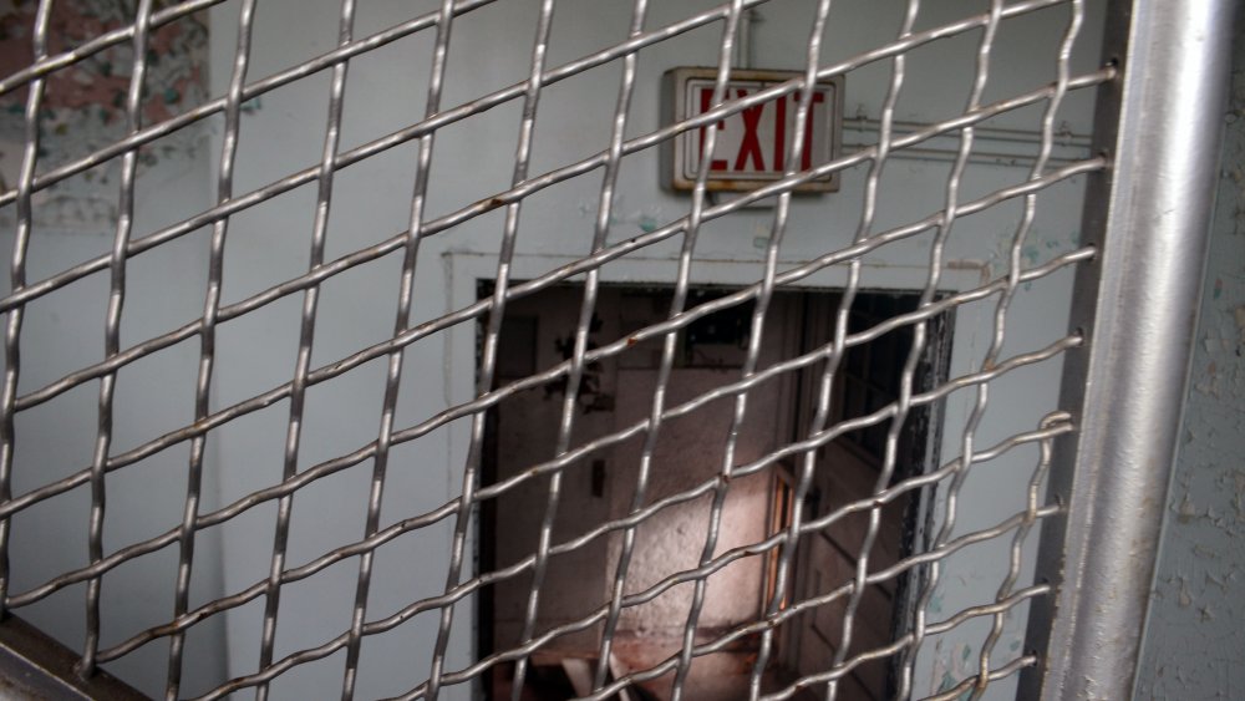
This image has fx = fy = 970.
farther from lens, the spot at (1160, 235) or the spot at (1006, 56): spot at (1006, 56)
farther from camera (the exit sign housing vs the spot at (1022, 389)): spot at (1022, 389)
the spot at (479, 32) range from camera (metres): 1.65
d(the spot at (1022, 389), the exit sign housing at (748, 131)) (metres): 0.78
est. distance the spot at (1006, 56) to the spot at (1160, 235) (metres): 1.14
